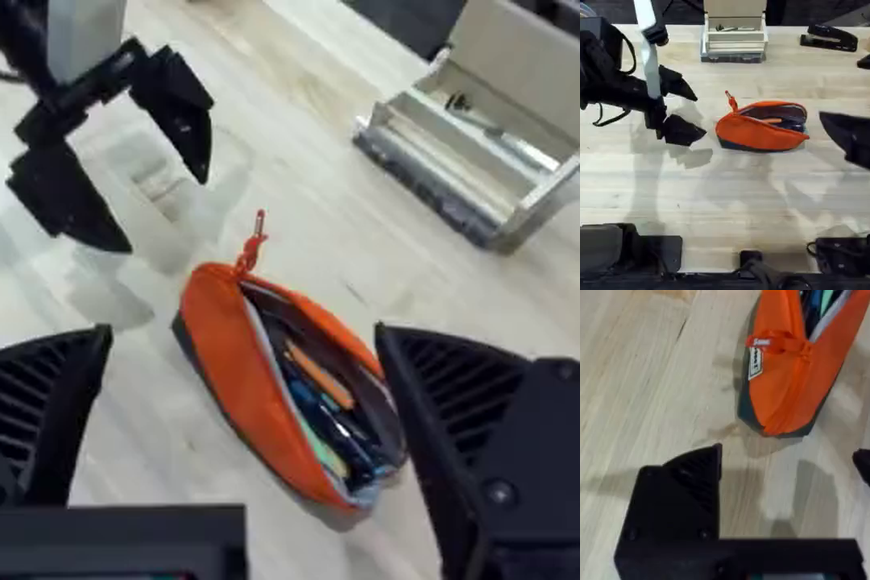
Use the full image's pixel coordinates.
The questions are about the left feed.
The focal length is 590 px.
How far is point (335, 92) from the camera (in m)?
0.71
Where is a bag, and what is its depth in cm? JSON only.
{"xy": [241, 345], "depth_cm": 46.2}
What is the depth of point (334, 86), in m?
0.72
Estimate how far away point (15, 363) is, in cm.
15.3
